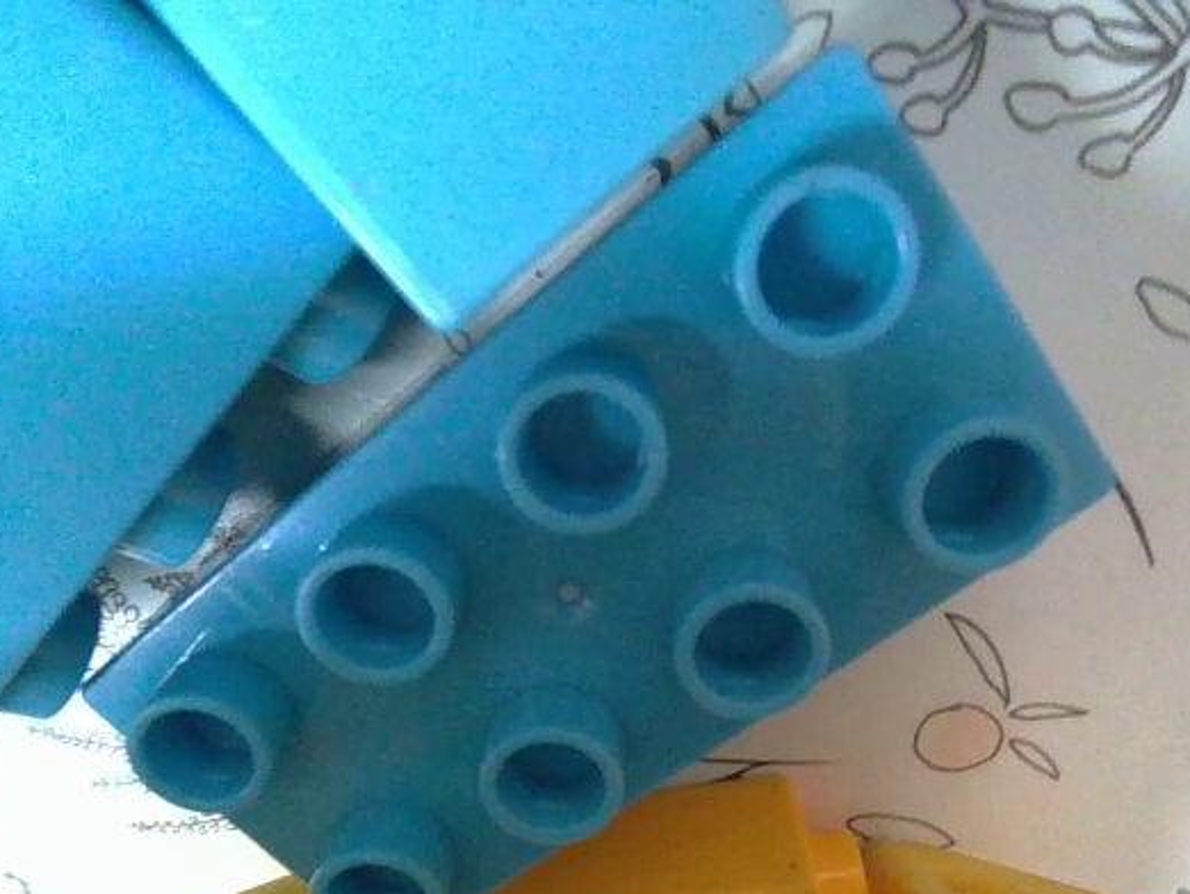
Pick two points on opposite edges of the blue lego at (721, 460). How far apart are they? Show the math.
Actual span ≈ 6.1 cm
Edge pixels: (246, 829), (983, 258)
Span in pixels = sqrt((983 - 246)^2 + (829 - 258)^2) = 932 px
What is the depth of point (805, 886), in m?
0.071
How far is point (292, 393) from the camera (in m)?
0.069
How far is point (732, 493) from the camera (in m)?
0.053
